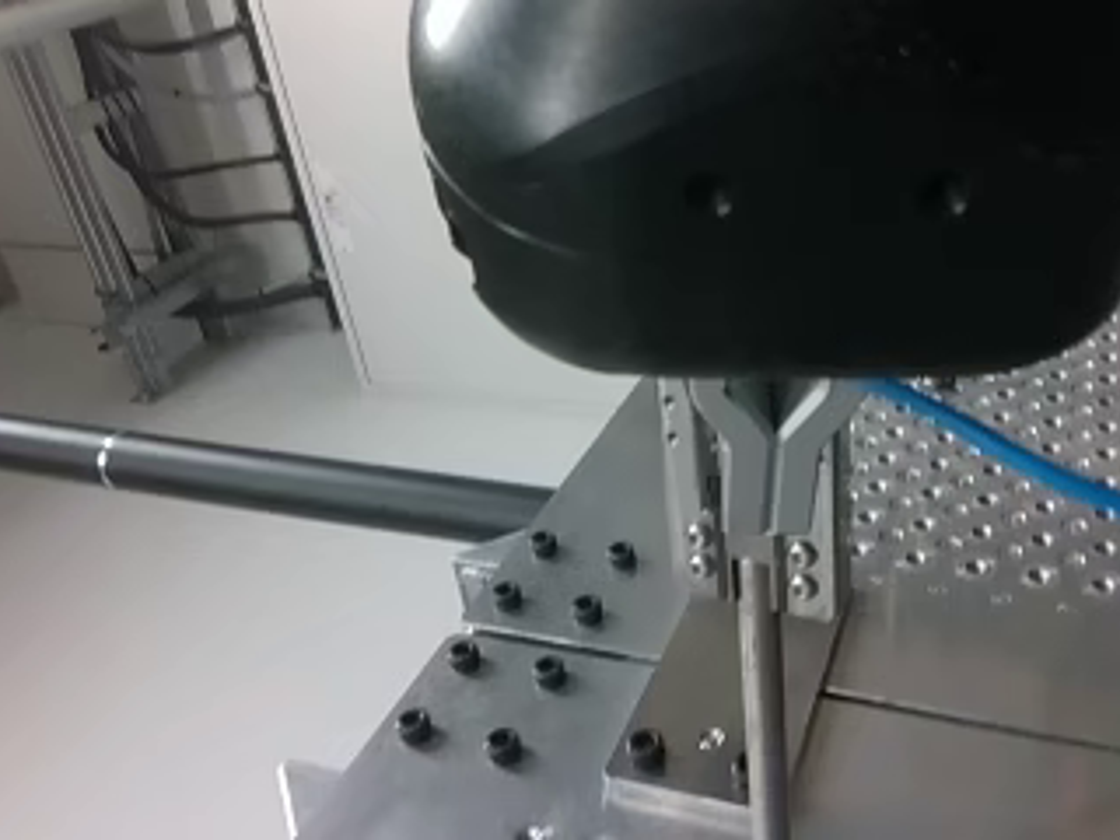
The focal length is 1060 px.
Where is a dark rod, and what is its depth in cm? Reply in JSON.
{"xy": [351, 495], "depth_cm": 49.1}
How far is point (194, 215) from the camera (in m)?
2.076
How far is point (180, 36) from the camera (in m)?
1.917
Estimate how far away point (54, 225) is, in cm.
234.3
